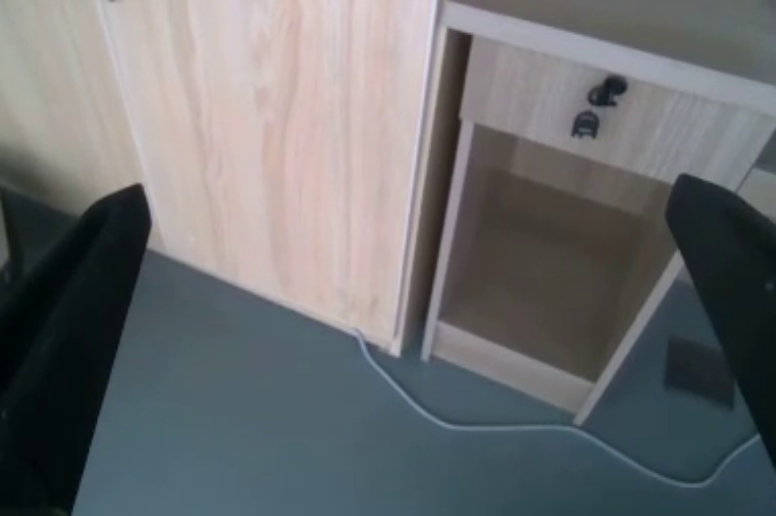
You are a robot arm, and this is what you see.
From the lens, the keyed drawer is about 64 cm away.
The estimated length of the keyed drawer is 27 cm.
